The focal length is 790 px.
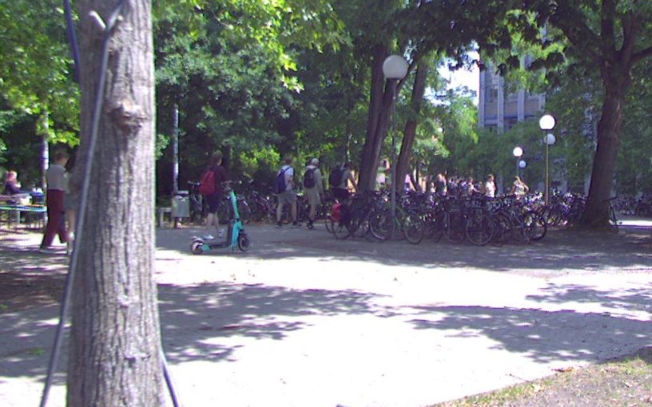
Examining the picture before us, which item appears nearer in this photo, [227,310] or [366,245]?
[227,310]

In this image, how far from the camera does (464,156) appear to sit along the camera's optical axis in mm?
73583

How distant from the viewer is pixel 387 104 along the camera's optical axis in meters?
29.3

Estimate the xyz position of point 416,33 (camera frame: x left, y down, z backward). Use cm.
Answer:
(-234, -418, -2011)

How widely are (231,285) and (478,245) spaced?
803 centimetres

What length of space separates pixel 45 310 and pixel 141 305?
91 cm

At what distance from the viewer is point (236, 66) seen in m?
24.5

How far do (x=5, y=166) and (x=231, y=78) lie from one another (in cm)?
755

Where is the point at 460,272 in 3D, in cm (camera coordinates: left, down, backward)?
(-197, 97, -1147)

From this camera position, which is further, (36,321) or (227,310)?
(227,310)

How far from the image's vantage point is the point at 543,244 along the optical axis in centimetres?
1693

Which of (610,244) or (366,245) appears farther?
(610,244)

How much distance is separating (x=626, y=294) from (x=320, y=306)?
12.6 feet

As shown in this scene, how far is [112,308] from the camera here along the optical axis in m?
8.05

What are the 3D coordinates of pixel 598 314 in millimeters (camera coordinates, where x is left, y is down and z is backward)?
(-2825, 1106, -8052)

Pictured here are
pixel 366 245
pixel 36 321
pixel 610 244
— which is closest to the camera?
pixel 36 321

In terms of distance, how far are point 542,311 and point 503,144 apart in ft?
214

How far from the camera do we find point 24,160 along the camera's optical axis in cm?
2482

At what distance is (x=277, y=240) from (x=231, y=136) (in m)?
7.52

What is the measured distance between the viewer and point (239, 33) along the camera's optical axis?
12.7 metres

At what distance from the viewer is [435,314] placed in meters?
7.86

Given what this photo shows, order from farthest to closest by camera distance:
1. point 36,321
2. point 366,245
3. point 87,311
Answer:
point 366,245 → point 87,311 → point 36,321

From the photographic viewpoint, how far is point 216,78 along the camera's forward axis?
79.0ft
